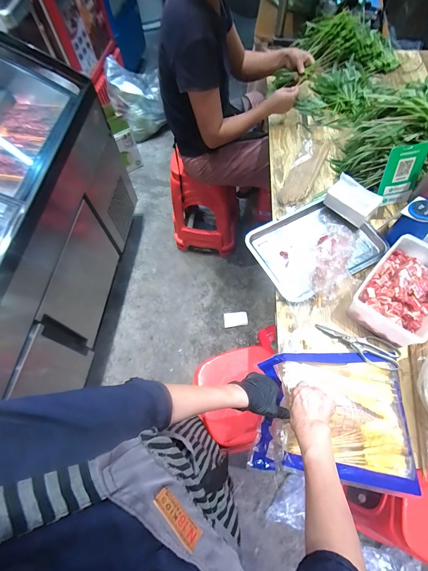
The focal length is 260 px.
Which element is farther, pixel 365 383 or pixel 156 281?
pixel 156 281

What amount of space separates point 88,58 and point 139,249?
3.776 ft

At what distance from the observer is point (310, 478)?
30.7 cm

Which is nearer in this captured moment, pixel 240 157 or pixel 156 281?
pixel 240 157

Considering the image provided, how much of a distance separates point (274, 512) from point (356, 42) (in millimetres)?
1785

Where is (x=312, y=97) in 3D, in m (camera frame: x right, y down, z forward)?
(0.358, -0.648, 0.990)

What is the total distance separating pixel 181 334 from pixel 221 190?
0.726 meters

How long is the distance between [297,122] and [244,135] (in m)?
0.185

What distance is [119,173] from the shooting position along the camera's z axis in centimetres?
145.7

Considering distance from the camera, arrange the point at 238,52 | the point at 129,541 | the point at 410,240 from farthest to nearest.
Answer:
the point at 238,52 > the point at 410,240 > the point at 129,541

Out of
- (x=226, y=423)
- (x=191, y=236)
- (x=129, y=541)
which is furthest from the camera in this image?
(x=191, y=236)

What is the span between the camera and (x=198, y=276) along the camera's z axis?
150.3cm

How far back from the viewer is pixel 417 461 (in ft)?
1.504

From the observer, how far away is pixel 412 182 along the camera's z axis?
723mm

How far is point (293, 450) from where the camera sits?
0.455m

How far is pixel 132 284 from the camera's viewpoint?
1.486 meters

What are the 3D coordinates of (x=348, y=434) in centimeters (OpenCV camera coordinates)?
(27.4, 30.6, 46.6)

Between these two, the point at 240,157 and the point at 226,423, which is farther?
the point at 240,157

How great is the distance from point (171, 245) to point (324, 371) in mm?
1237

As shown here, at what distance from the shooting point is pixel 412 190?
2.406 feet

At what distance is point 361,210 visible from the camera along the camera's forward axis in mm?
697

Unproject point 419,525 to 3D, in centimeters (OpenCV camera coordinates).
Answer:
(58.0, 67.6, 59.9)

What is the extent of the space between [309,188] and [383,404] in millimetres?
629
